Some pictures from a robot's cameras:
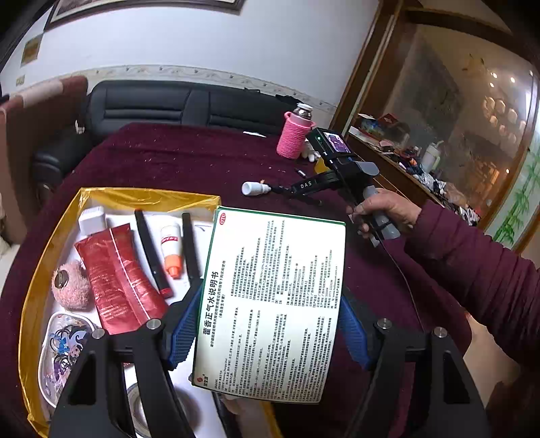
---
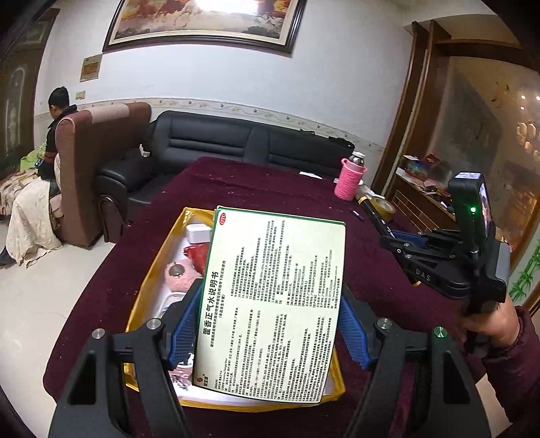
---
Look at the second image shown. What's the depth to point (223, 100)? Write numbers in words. one hundred fifty-four centimetres
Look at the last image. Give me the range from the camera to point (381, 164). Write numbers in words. one hundred sixty-nine centimetres
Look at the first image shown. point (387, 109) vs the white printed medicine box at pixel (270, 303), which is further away point (387, 109)
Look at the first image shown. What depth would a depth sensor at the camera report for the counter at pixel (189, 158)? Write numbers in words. forty-six centimetres
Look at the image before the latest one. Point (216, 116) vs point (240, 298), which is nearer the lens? point (240, 298)
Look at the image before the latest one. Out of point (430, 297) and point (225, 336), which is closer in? point (225, 336)
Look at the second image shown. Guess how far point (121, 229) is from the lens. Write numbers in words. one hundred eighteen centimetres
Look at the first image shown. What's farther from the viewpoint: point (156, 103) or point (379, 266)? point (156, 103)
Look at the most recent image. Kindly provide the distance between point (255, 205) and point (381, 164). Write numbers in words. one hundred sixty-seven centimetres
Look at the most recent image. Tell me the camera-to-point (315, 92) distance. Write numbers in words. one hundred fifty-six centimetres
